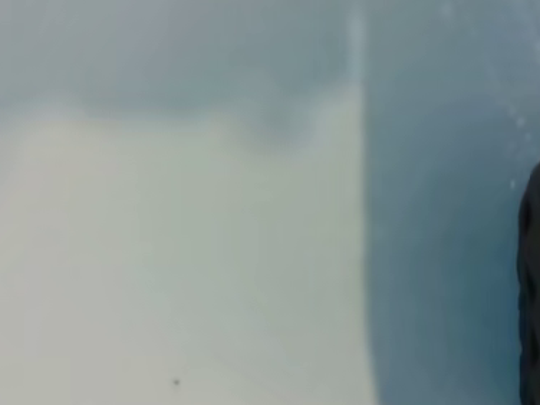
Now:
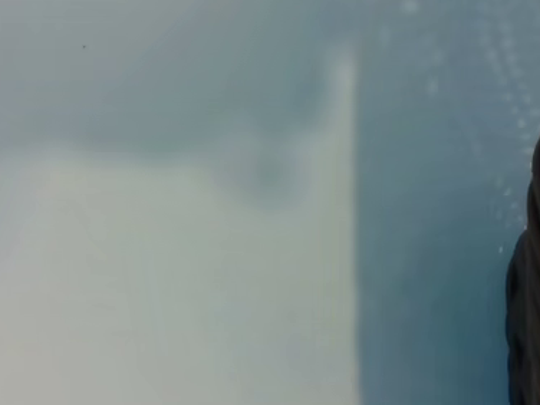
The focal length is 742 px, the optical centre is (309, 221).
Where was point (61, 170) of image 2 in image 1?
[51, 95]
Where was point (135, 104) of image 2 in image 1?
[129, 24]
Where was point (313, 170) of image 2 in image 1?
[318, 97]
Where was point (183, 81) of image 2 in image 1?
[179, 0]
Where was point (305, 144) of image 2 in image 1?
[309, 69]
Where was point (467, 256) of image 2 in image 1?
[477, 189]
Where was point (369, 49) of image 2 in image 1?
out of view
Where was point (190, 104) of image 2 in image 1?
[187, 25]
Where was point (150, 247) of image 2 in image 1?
[146, 178]
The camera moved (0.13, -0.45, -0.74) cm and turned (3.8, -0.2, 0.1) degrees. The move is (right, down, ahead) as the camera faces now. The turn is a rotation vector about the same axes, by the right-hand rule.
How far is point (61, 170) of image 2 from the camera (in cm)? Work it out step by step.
In image 1: (51, 95)
Lens distortion: small
Without the rotation = (51, 95) rotated by (-3.8, 0.2, -0.1) degrees = (56, 146)
Shift in y = 146 − 170 = -24 px
Pixels from centre = 146 − 221 = -75 px
Depth = (focal length × move down − pixels from centre × move ahead) ÷ shift = (742 × (-0.45) − (-75) × (-0.74)) ÷ (-24) = (-333.9 − 55.5) ÷ (-24) = -389.4 ÷ (-24) = 16.2 cm
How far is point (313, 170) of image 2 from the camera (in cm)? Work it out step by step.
In image 1: (318, 97)
Lens distortion: small
Without the rotation = (318, 97) rotated by (-3.8, 0.2, -0.1) degrees = (320, 147)
Shift in y = 147 − 170 = -23 px
Pixels from centre = 147 − 221 = -74 px
Depth = (focal length × move down − pixels from centre × move ahead) ÷ shift = (742 × (-0.45) − (-74) × (-0.74)) ÷ (-23) = (-333.9 − 54.76) ÷ (-23) = -388.66 ÷ (-23) = 16.9 cm
